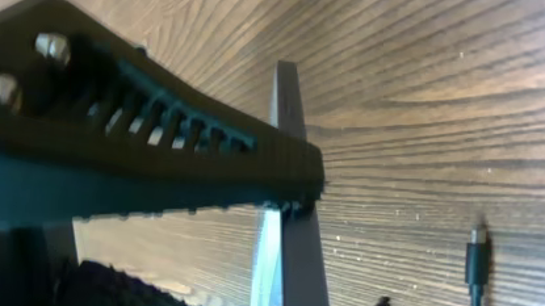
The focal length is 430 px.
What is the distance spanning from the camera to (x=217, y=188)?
3.09 inches

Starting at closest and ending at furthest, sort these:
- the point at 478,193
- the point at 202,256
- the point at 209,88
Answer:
the point at 478,193 → the point at 209,88 → the point at 202,256

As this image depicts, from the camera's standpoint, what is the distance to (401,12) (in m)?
0.231

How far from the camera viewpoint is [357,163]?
26.7 centimetres

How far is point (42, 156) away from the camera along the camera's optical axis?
64 millimetres

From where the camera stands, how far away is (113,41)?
0.324ft

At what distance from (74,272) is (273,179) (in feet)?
0.359

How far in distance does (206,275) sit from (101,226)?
360 mm

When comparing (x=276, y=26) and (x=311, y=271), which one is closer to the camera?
(x=311, y=271)

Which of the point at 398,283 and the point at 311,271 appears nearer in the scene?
the point at 311,271

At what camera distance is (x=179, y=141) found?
0.301ft

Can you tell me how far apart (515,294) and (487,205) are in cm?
4.5

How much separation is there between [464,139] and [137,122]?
17.2 cm

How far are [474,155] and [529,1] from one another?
7.0cm

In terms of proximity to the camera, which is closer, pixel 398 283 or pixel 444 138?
pixel 444 138

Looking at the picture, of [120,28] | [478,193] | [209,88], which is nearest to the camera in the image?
[478,193]

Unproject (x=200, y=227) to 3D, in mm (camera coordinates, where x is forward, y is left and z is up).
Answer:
(438, 75, -78)

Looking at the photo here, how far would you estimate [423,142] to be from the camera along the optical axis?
9.10 inches

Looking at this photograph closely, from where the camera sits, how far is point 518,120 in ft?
0.639

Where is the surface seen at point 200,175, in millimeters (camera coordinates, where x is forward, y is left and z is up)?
(76, 13, -4)

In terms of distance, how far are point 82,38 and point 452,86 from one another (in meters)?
0.178

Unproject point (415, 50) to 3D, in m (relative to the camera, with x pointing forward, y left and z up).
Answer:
(0.228, -0.074, 0.053)

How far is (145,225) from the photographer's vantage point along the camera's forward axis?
0.564 m
